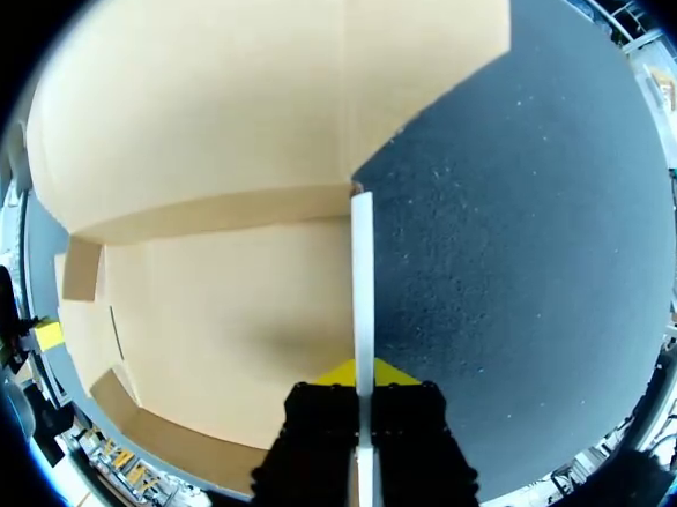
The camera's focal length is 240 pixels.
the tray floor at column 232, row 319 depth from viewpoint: 4.4 inches
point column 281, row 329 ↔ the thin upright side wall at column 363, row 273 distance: 2.5 inches
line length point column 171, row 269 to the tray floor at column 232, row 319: 1.9 inches
